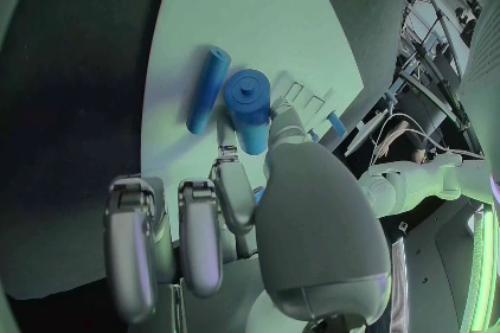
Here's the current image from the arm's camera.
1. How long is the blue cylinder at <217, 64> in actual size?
A ruler laid along the blue cylinder at <217, 64> would read about 5.1 cm.
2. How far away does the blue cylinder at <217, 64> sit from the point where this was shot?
In camera coordinates, the blue cylinder at <217, 64> has a depth of 8.6 cm.
